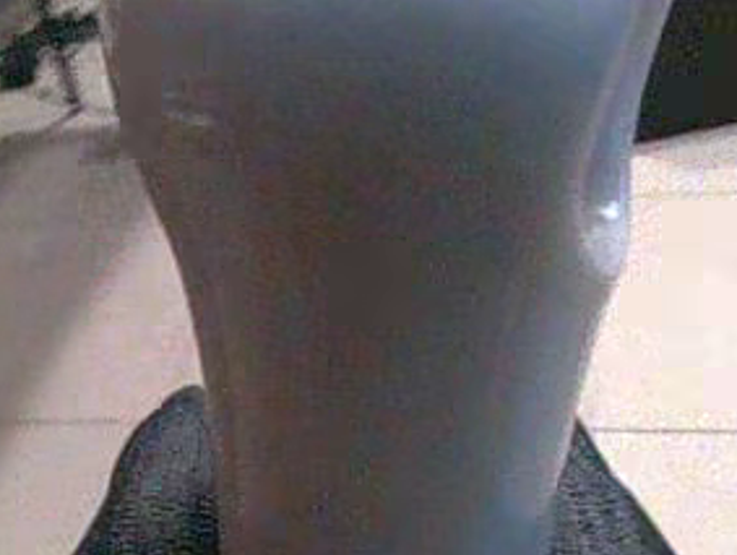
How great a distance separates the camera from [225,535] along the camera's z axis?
0.06 meters

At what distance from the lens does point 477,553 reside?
0.06m

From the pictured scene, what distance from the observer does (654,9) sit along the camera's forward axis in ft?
0.23

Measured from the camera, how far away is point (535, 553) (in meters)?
0.06
